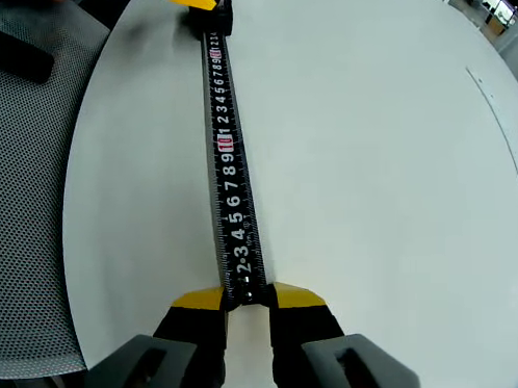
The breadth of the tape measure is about 0.9 in.
